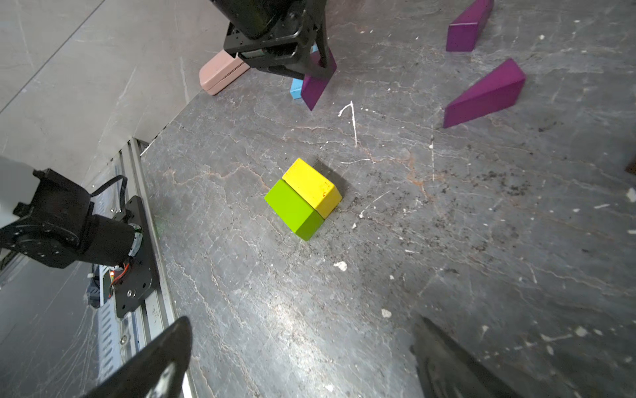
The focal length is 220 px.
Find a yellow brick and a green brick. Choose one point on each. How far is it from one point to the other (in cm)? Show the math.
Yellow brick: pixel (316, 189), depth ≈ 22.8 cm
Green brick: pixel (303, 220), depth ≈ 21.9 cm
Offset in the image plane ≈ 3.1 cm
Depth offset = 22.8 - 21.9 = 0.9 cm
Straight-line distance = √(offset in the image plane² + depth offset²) = √(3.1² + 0.9²) = 3.2 cm
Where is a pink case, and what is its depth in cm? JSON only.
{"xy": [224, 68], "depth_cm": 42.7}
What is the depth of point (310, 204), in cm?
22.4
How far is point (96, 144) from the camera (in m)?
0.52
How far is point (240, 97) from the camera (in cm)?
41.6
